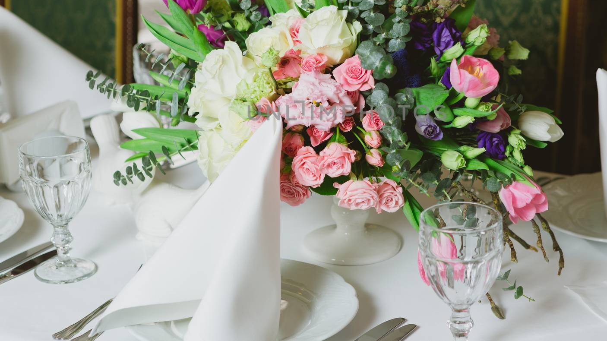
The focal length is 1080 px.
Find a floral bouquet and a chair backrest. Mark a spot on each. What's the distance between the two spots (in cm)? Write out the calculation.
Floral bouquet: at (345, 70), depth: about 100.6 cm
Chair backrest: at (532, 18), depth: about 170.9 cm
Difference across the image: about 31.6 cm
Depth difference = 170.9 - 100.6 = 70.3 cm
Distance = sqrt(difference across the image^2 + depth difference^2) = sqrt(31.6^2 + 70.3^2) = 77.1 cm
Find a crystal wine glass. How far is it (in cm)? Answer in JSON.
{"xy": [58, 199], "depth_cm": 108.4}
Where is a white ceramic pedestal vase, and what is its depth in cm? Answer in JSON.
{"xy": [352, 239], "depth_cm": 114.8}
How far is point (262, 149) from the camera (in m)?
0.969
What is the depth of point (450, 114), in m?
1.018
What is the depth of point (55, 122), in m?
1.315
